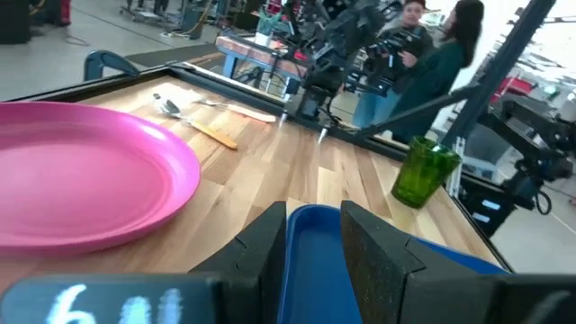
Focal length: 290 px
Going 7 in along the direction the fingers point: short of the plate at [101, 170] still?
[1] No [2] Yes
[2]

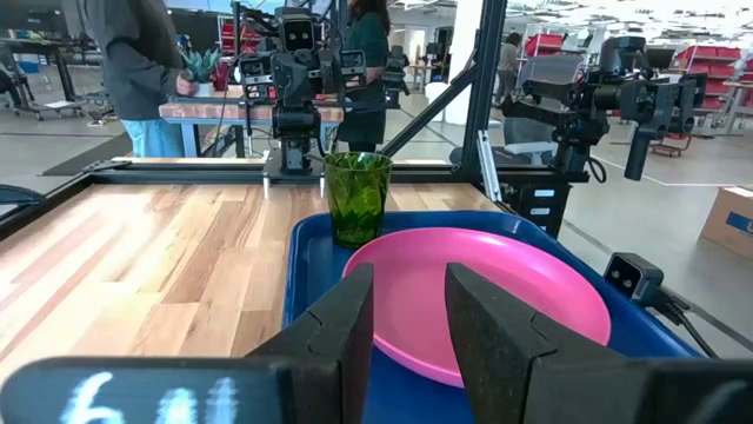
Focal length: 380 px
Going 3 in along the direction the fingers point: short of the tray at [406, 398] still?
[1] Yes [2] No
[1]

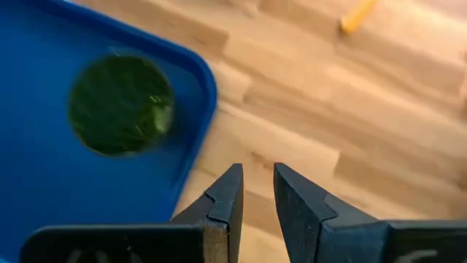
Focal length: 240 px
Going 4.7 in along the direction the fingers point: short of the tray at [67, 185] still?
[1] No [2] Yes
[2]

